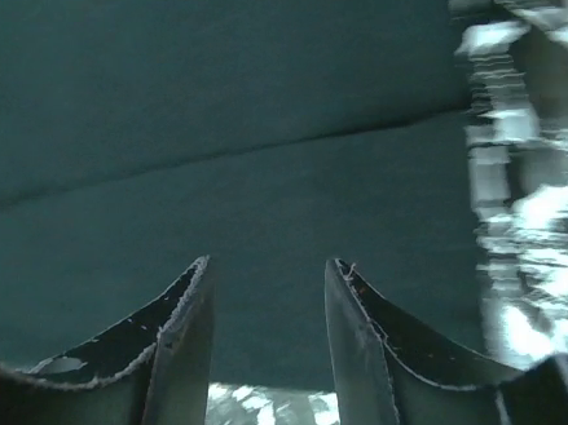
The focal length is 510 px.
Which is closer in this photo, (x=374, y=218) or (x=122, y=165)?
(x=374, y=218)

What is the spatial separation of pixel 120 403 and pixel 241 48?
0.751 feet

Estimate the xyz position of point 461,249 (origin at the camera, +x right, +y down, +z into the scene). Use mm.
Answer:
(84, 18, 243)

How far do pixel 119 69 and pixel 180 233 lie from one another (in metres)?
0.103

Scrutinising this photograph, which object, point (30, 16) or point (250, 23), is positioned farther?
point (30, 16)

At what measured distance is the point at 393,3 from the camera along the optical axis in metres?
0.228

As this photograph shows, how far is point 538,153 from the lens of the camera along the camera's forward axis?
0.220m

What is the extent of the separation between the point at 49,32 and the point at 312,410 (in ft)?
0.908

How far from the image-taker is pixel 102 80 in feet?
0.978

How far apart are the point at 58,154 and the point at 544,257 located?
28.6 centimetres

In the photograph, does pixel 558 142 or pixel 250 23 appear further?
pixel 250 23

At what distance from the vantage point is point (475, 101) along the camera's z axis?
0.739 feet

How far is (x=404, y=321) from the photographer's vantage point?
0.096m

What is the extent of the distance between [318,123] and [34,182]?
20.6 centimetres

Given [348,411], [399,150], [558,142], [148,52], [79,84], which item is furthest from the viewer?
[79,84]

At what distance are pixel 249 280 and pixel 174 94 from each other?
11.4 cm

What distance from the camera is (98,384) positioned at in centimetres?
5.6

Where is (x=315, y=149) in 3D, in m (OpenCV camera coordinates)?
(0.016, -0.032, 0.259)

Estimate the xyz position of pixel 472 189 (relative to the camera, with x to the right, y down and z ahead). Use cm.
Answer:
(8.7, -1.1, 23.4)

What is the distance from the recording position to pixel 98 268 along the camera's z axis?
1.094 ft

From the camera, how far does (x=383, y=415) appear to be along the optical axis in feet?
0.240

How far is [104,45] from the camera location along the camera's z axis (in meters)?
0.292

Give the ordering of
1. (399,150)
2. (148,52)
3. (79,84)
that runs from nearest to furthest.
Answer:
1. (399,150)
2. (148,52)
3. (79,84)
